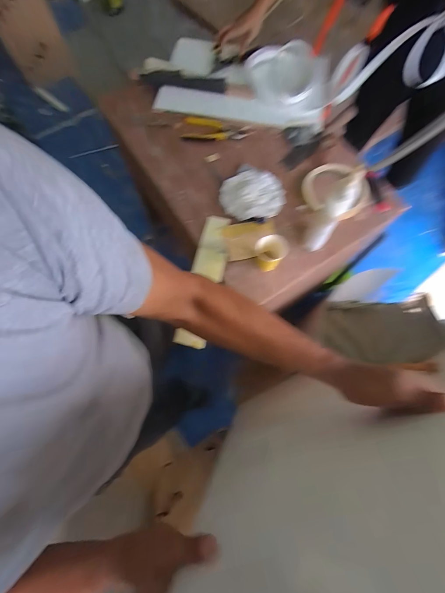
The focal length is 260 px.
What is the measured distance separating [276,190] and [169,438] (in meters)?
1.234

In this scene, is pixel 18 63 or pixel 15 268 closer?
pixel 15 268

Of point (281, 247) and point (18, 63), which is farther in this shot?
point (18, 63)

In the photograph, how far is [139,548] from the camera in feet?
0.994

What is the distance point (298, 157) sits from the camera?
84.6cm

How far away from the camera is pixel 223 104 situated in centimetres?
96.1

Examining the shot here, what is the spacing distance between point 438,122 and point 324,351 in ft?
3.359

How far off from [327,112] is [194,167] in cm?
47.3

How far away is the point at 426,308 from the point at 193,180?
42.83 inches

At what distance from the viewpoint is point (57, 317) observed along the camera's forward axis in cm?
18.1

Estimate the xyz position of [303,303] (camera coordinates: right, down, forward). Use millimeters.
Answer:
(502, 45, 1614)

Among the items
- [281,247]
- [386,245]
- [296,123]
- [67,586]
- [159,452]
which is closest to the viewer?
[67,586]

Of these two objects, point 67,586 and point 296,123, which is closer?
point 67,586

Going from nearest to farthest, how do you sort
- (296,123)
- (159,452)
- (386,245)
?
(296,123) < (159,452) < (386,245)

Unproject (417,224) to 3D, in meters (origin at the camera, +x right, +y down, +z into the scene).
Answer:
(1.252, -0.465, 1.667)

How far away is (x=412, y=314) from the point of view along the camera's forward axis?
1.112m

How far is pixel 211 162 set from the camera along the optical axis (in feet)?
2.799

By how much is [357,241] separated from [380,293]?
0.845 meters

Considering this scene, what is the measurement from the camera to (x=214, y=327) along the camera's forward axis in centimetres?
35.9

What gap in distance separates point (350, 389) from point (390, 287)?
1.419 meters

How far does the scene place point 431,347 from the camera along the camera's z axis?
960 millimetres

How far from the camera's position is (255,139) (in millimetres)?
883

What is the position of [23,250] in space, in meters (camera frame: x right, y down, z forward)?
(-0.113, -0.026, 0.148)
